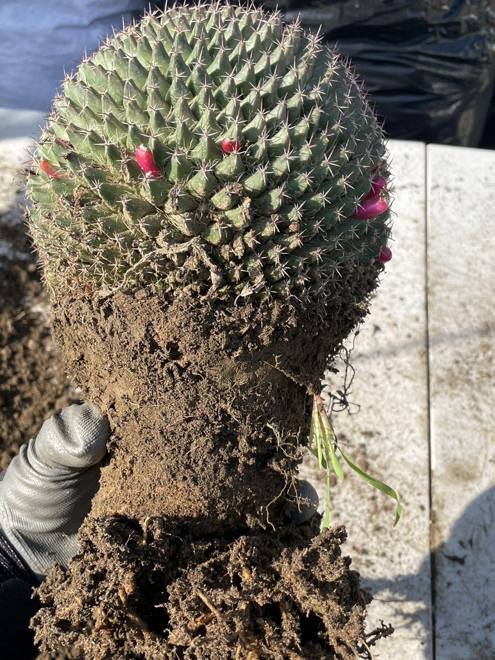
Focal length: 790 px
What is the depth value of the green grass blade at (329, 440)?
About 32.7 centimeters
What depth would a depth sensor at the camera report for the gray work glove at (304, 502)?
About 33.5 centimeters
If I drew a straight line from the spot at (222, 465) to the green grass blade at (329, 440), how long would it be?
About 4.9 centimeters
